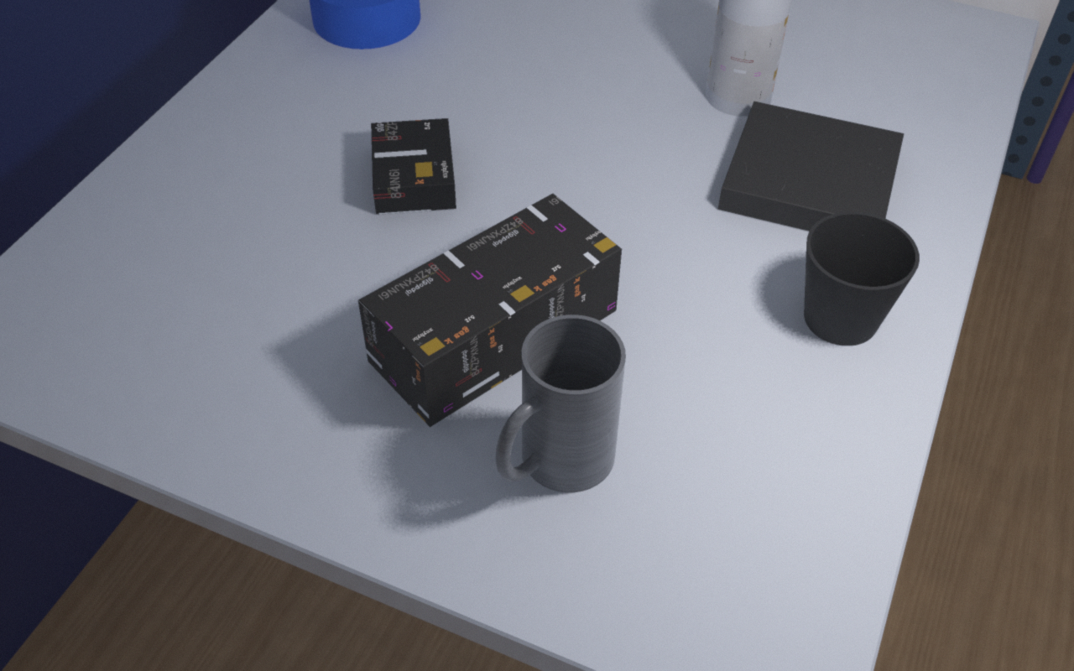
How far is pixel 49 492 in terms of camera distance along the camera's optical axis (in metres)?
1.423

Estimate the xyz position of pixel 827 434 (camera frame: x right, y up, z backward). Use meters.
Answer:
(0.214, -0.073, -0.820)

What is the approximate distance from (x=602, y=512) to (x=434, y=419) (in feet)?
0.465

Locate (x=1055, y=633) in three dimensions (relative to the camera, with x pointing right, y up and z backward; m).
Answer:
(0.693, -0.399, -1.494)

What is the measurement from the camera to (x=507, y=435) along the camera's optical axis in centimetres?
71.2

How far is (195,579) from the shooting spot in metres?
1.536

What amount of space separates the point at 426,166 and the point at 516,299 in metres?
0.216

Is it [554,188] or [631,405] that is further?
[554,188]

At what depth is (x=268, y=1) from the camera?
1.530 meters

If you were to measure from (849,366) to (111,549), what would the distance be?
1.128m

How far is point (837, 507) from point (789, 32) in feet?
1.911

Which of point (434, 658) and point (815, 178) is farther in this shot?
point (434, 658)

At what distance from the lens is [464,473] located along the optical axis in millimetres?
795

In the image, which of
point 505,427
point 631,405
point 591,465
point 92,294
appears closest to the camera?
point 505,427

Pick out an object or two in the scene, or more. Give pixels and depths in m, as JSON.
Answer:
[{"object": "cup", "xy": [857, 262], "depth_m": 0.890}, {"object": "box", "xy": [809, 168], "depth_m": 0.978}]

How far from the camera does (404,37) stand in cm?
114.6

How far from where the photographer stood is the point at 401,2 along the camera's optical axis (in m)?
1.116

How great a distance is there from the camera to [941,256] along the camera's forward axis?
0.945 meters
